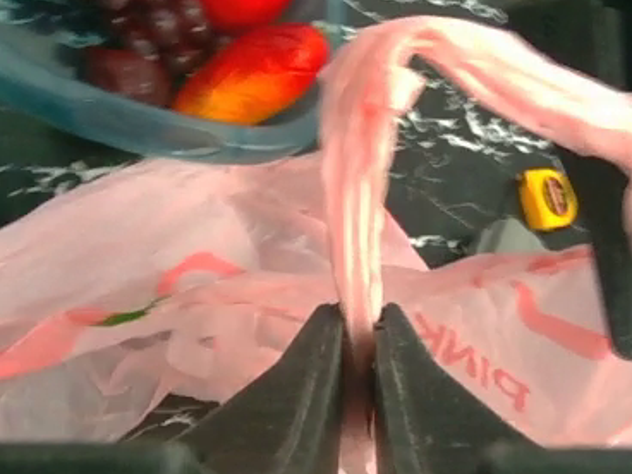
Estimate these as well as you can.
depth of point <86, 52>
Its depth is about 45.5 cm.
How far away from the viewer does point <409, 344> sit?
11.8 cm or so.
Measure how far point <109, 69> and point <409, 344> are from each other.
About 35.4 cm.
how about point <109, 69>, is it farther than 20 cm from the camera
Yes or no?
Yes.
